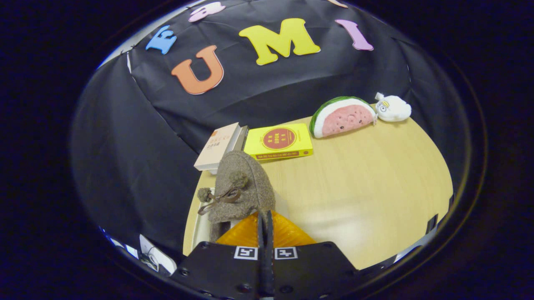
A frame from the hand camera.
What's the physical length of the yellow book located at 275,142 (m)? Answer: 0.271
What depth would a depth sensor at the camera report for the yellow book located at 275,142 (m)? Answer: 0.532
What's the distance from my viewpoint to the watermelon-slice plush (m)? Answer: 0.441
